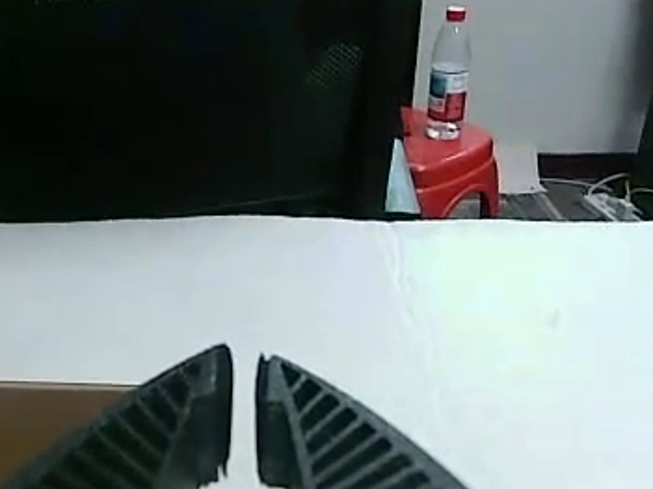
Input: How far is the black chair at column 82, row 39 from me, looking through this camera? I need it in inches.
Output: Roughly 22.2 in.
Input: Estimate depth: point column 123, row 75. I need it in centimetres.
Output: Its depth is about 58.9 cm.
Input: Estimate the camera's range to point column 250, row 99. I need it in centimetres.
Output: Maybe 61.7 cm.
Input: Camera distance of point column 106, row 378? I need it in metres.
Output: 0.354 m or so.
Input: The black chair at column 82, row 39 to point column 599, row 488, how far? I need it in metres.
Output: They're about 0.431 m apart.
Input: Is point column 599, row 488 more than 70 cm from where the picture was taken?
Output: No.
